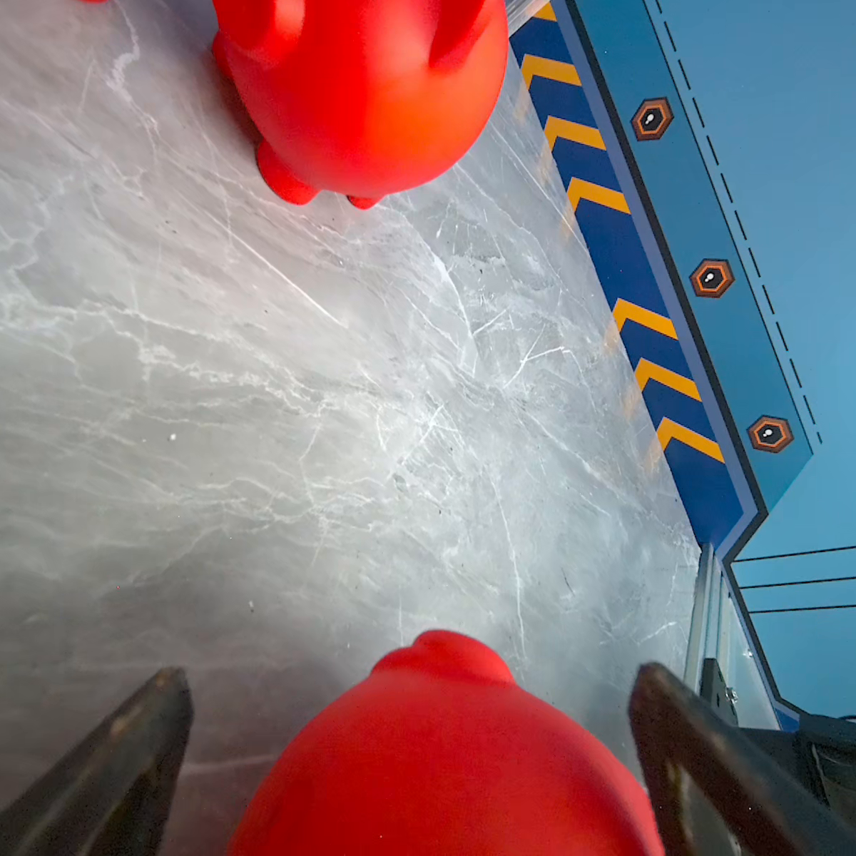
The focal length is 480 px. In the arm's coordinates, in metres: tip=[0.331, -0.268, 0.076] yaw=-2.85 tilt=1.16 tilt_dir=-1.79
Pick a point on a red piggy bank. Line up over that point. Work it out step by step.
Red piggy bank: at (365, 81)
Where the gripper would land: (236, 686)
Error right in the image ≈ -0.022 m, ignoring height (the point only appears right of the landing spot because of the viewpoint)
Error up in the image ≈ 0.160 m
Image right, in the arm's axes = (cos(yaw), sin(yaw)) = (cos(-2.85), sin(-2.85)) = (-0.958, -0.287)
Image up, in the arm's axes = (-sin(yaw), cos(yaw)) = (0.287, -0.958)
Move = error right × image right + error up × image up = -0.022 × (-0.958, -0.287) + 0.160 × (0.287, -0.958) = (0.067, -0.147) m
New position = tip + move = (0.331, -0.268) + (0.067, -0.147) = (0.398, -0.415) m
Distance to move = √(0.067² + (-0.147)²) = 0.162 m
Lined up before moving (within 0.02 m)? 0.162 ≥ 0.02, so no
